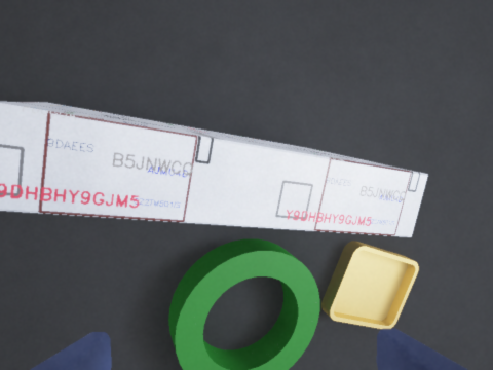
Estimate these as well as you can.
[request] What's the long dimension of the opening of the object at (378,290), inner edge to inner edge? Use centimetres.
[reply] 7.5
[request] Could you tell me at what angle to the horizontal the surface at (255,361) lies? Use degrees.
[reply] 89
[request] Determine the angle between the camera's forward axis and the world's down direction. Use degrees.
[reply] 26
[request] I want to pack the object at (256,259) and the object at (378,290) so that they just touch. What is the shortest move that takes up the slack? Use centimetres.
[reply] 2.0
